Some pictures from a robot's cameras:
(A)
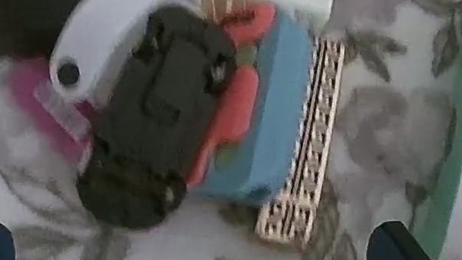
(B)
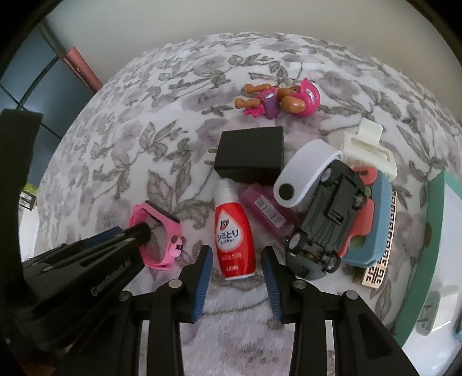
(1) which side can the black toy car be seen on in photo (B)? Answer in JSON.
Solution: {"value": "right"}
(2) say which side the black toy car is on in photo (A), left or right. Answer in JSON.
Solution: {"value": "left"}
